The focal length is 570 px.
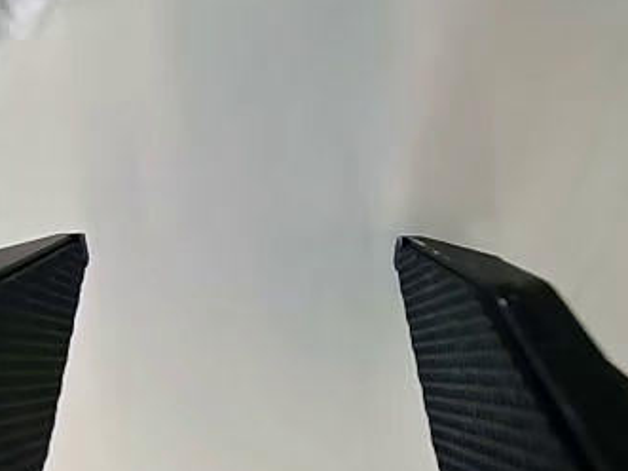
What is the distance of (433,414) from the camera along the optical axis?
8.7 cm

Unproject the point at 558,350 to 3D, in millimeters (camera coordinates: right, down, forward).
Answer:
(25, 12, 63)

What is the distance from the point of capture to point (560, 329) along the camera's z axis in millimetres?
66

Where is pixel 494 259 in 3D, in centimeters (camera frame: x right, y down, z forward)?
(2.4, 0.3, 8.1)

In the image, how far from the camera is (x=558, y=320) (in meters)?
0.067

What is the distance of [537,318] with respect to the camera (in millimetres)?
67

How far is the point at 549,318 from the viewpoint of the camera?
6.7cm

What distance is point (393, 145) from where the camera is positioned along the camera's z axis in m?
0.112

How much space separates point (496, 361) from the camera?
0.065 metres

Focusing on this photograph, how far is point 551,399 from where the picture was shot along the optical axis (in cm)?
5.8

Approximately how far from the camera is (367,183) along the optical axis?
0.113m
